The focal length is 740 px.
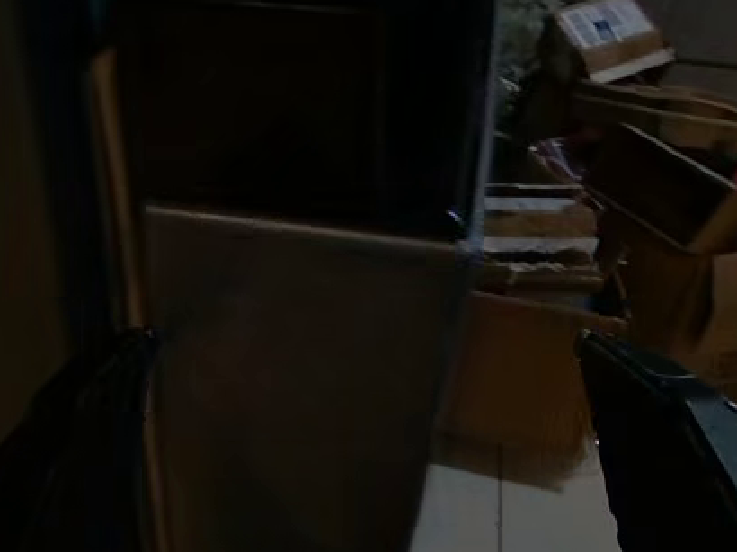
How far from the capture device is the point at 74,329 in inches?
4.62

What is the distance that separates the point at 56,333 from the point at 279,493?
50mm

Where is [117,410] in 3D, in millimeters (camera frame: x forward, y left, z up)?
(92, 32, -17)

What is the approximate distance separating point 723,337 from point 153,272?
3.243 feet

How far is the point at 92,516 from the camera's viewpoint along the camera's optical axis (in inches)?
3.21

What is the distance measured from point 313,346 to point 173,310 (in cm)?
2.2

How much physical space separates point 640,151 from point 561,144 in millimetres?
170

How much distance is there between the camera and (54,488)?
0.239 feet

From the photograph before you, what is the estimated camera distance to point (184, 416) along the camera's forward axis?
126 millimetres

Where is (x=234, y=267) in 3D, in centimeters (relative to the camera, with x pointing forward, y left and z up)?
(10.6, 1.9, 0.1)

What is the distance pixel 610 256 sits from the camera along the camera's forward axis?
0.939 m

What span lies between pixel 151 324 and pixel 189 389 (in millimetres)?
15

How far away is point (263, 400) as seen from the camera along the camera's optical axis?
12.2cm

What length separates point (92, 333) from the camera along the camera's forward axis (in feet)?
0.383

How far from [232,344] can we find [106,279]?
0.87 inches

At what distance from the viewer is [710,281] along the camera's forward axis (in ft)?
3.036

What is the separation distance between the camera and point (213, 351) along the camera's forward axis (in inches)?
4.59

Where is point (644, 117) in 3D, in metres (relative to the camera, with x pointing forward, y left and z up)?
(0.991, -0.362, 0.207)
